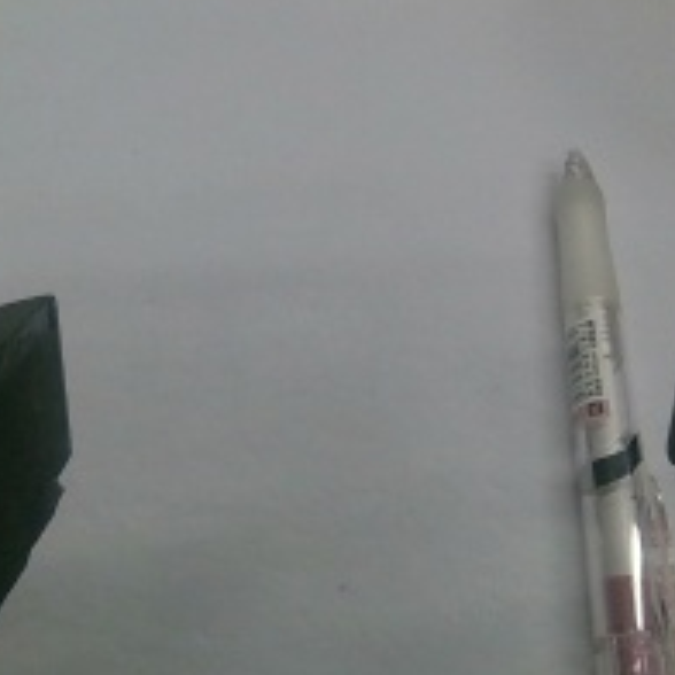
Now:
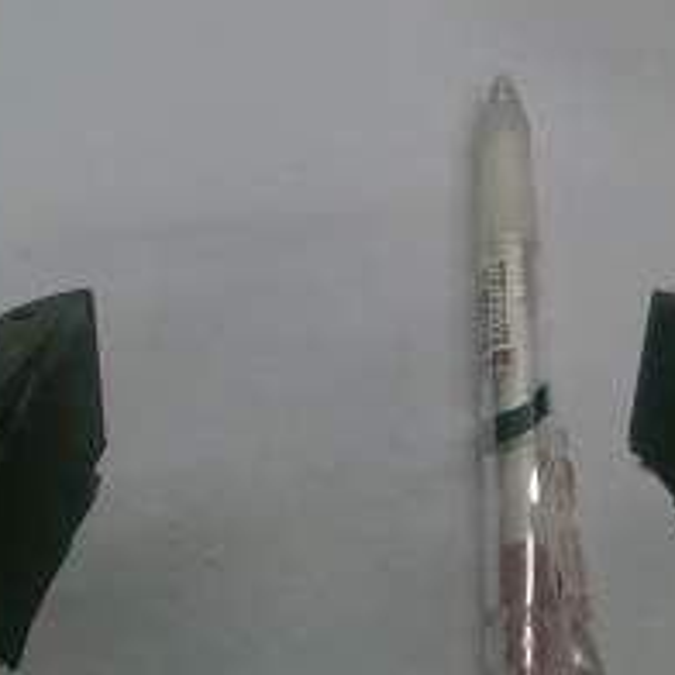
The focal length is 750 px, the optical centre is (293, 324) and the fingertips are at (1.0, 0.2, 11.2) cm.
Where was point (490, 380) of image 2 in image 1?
[584, 428]
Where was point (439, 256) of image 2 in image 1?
[522, 312]
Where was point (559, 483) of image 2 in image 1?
[654, 524]
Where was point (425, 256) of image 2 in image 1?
[512, 313]
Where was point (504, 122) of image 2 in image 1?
[581, 194]
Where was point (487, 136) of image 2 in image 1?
[565, 206]
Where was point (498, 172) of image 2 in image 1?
[578, 240]
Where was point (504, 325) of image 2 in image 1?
[597, 379]
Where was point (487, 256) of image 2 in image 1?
[574, 316]
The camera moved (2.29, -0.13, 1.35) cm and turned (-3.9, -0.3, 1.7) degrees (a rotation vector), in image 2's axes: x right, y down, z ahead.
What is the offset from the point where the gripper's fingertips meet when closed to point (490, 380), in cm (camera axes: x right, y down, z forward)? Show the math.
In image 1: (584, 428)
Lens distortion: small
Corrected for the turn = (584, 428) rotated by (3.9, 0.3, -1.7) degrees = (589, 368)
Parallax in x = 589 - 490 = 99 px
Pixels from centre = 589 - 293 = 296 px
Depth = (focal length * move right - pixels from centre * move ahead) / parallax = (750 * 2.29 - 296 * 1.35) / 99 = (1717.5 - 399.6) / 99 = 1317.9 / 99 = 13.3 cm
Right of the camera = (x - centre x) * depth / focal length = (490 - 293) * 13.3 / 750 = 3.5 cm
Down from the camera = (y - centre y) * depth / focal length = (380 - 324) * 13.3 / 750 = 1.0 cm
Offset = (right, down, depth) - fingertips = (3.5, 1.0, 13.3) - (1.0, 0.2, 11.2) = (2.5, 0.8, 2.1) cm
Between the fingers? no
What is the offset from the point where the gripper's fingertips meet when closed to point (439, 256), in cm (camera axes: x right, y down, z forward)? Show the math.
In image 1: (522, 312)
Lens distortion: small
Corrected for the turn = (522, 312) rotated by (3.9, 0.3, -1.7) degrees = (526, 254)
Parallax in x = 526 - 439 = 87 px
Pixels from centre = 526 - 293 = 233 px
Depth = (focal length * move right - pixels from centre * move ahead) / parallax = (750 * 2.29 - 233 * 1.35) / 87 = (1717.5 - 314.55) / 87 = 1402.95 / 87 = 16.1 cm
Right of the camera = (x - centre x) * depth / focal length = (439 - 293) * 16.1 / 750 = 3.1 cm
Down from the camera = (y - centre y) * depth / focal length = (256 - 324) * 16.1 / 750 = -1.5 cm
Offset = (right, down, depth) - fingertips = (3.1, -1.5, 16.1) - (1.0, 0.2, 11.2) = (2.1, -1.7, 4.9) cm
Between the fingers? no
